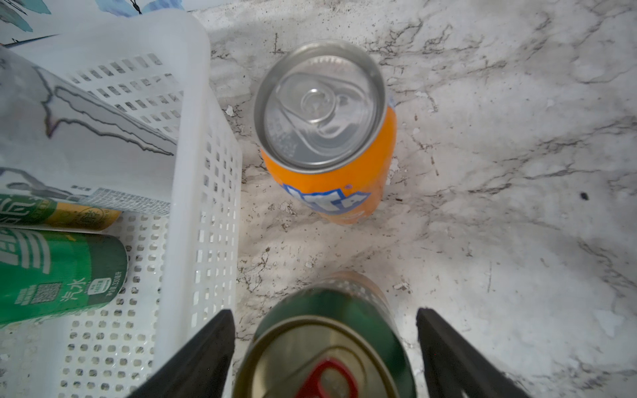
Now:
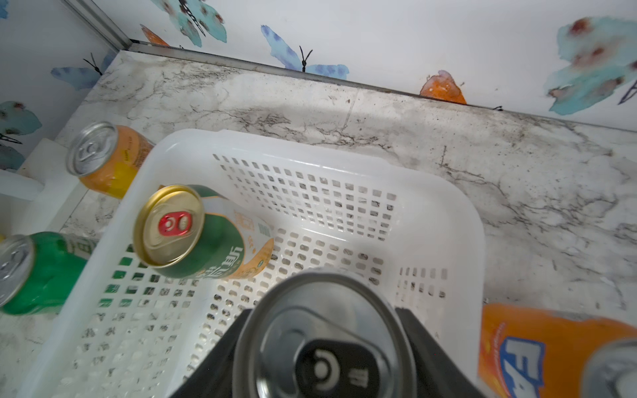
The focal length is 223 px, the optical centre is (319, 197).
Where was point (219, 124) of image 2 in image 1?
hidden
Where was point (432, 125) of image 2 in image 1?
[262, 19]
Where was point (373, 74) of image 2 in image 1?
out of view
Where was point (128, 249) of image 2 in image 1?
out of view
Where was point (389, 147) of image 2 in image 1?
[227, 54]
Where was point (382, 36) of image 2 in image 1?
out of view
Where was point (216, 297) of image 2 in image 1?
hidden
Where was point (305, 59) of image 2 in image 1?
out of view
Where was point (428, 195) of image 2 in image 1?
[168, 32]
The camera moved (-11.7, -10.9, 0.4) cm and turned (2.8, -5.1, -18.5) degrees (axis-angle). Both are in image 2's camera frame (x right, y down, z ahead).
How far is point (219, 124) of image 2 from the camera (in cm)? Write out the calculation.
Same point in image 1: hidden, so can't triangulate
Depth ≈ 33.6 cm
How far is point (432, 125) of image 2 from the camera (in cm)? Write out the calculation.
Same point in image 1: (262, 19)
Lens distortion: small, but non-square pixels can throw off triangulation
Depth ≈ 27.0 cm
